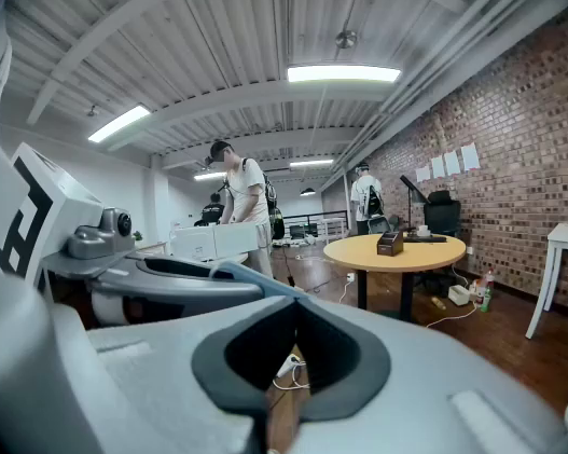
point <398, 201> minus point <425, 181> depth (m) = 0.81
camera range gap point <199, 235> over point <220, 292> (m) = 1.04
point-to-point distance point <388, 149>–point <431, 264> (m) = 3.21
viewer distance to point <431, 264> (m) = 0.56
point <376, 297> distance to camera (m) = 1.68
Euclidean distance point <398, 201> to point <376, 297> (m) = 2.10
point <388, 149> distance to camera (m) = 2.77
